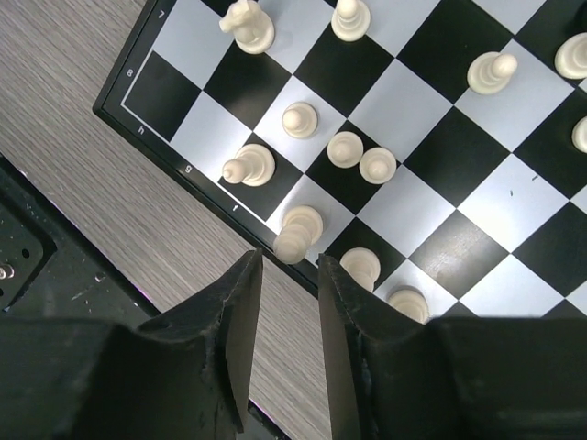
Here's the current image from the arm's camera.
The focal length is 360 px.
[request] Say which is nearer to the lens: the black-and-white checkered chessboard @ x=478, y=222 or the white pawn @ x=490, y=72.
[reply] the white pawn
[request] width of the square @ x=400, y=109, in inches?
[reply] roughly 1.2in
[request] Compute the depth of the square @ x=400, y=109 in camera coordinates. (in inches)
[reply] roughly 6.0in
